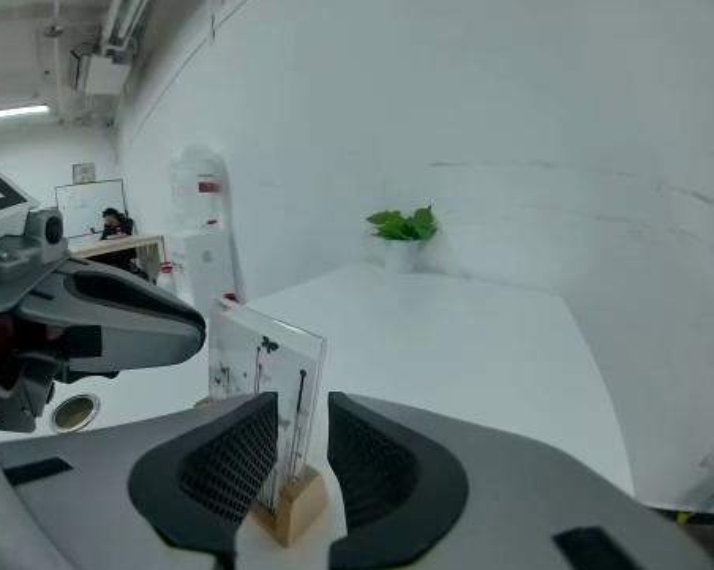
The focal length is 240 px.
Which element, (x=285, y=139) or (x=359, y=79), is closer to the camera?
(x=359, y=79)

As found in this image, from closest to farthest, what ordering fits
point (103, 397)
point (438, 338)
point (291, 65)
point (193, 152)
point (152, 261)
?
point (103, 397)
point (438, 338)
point (291, 65)
point (193, 152)
point (152, 261)

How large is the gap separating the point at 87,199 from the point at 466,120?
5105 millimetres

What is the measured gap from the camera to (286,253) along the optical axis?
3.254ft

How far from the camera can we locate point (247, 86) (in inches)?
33.24

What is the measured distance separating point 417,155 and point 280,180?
56.8 centimetres

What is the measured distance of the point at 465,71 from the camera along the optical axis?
1.557ft

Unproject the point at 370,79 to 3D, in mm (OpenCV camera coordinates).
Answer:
(69, -622, 599)

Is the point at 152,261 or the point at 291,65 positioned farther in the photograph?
the point at 152,261

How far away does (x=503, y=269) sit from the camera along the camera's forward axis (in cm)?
58.8

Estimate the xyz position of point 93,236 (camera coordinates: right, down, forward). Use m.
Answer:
(-4.339, -0.790, 2.477)

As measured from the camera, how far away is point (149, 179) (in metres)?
1.89

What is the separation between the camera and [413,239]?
0.62 meters

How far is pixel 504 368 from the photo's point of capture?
0.32 m

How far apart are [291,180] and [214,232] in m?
0.59

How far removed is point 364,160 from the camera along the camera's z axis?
698 mm

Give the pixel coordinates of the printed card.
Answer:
(266, 360)

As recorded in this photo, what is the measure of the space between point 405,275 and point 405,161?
32.0cm
